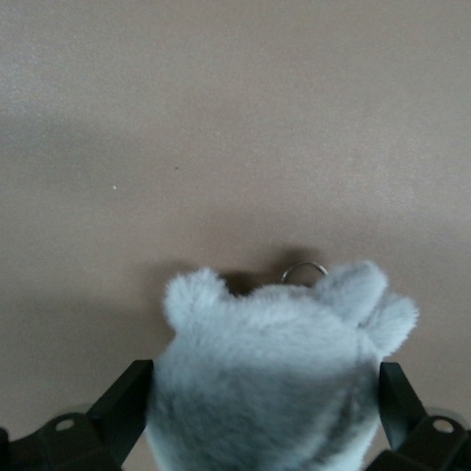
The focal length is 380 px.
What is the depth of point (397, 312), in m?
0.150
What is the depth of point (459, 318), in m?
0.200
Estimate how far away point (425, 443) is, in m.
0.099
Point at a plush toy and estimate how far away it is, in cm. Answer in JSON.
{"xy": [264, 383], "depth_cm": 12.4}
